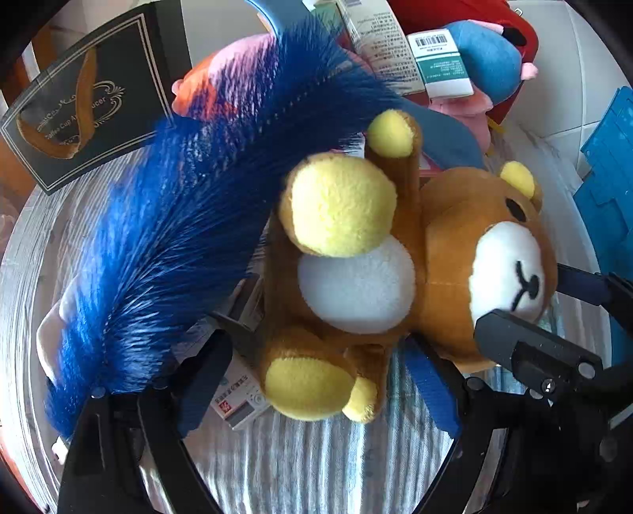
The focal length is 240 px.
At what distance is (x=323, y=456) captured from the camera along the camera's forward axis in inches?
4.62

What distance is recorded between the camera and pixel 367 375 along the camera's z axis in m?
0.100

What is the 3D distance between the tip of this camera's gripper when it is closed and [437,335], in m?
0.065

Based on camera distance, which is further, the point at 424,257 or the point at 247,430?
the point at 247,430

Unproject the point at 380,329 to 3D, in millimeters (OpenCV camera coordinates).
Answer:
(27, 25, 95)

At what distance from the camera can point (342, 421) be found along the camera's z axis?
12.8cm

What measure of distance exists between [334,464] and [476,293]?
0.129 m

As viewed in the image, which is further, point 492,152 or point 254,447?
point 492,152

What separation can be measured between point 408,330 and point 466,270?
0.038 m

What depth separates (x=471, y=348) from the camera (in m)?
0.085

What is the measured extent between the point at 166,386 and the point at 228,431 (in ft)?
0.275

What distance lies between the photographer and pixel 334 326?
93 millimetres

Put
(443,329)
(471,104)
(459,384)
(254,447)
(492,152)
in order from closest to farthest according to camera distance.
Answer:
(459,384) < (443,329) < (254,447) < (471,104) < (492,152)

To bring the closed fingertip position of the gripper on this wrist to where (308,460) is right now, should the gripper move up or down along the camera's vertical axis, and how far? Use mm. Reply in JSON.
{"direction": "down", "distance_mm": 84}

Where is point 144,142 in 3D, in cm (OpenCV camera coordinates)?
(-21.2, -15.6, 21.7)

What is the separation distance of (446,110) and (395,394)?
0.758 feet

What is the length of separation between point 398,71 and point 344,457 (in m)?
0.263

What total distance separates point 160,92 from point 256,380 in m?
0.284

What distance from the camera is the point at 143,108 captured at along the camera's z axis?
17.5 cm

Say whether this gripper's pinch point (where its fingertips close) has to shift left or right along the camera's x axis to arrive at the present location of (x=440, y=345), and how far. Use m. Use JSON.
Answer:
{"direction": "right", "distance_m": 0.057}

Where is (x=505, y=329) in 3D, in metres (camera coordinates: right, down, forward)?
(0.063, 0.021, 0.061)

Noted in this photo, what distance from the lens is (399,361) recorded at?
0.479 ft

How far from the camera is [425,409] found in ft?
0.428

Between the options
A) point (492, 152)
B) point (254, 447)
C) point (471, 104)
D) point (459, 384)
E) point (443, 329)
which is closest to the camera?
point (459, 384)

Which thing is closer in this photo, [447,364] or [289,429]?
[447,364]

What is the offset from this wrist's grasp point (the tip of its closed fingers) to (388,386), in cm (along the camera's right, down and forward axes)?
(4.7, 4.1, 0.8)

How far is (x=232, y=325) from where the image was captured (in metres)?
0.120
